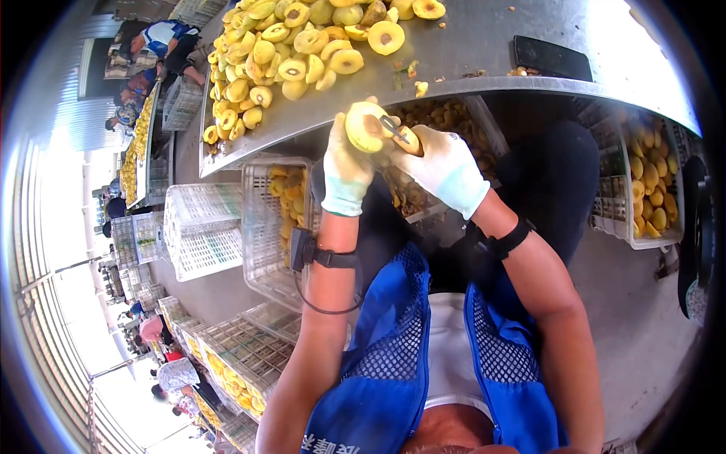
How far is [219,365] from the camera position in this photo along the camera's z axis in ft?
2.300

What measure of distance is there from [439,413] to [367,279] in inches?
11.65

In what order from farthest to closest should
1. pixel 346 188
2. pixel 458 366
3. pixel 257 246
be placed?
pixel 257 246 → pixel 346 188 → pixel 458 366

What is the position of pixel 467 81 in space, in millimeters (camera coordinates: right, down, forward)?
(166, -237, 274)

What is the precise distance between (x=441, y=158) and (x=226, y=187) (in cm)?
112.2

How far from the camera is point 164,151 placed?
6.082 feet

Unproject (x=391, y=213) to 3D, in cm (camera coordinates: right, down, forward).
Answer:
(5.9, -4.1, 44.2)

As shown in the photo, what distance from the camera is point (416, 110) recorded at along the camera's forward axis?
2.166ft

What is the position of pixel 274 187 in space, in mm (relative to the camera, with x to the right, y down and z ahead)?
(-355, -197, 896)

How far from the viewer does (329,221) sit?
35.7 centimetres

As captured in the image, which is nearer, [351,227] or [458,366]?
[458,366]

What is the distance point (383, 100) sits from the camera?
0.389m

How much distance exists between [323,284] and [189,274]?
2.979ft

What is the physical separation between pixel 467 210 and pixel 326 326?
268 millimetres

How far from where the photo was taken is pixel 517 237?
24.3 centimetres

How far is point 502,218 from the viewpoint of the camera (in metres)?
0.245

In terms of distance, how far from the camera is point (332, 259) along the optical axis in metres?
0.359

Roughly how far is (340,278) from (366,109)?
264 millimetres

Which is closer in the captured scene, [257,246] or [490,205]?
[490,205]

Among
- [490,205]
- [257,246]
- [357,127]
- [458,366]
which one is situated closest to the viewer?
[458,366]

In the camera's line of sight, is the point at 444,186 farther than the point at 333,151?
No

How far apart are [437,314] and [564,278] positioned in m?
0.197

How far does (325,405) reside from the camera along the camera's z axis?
0.626 ft
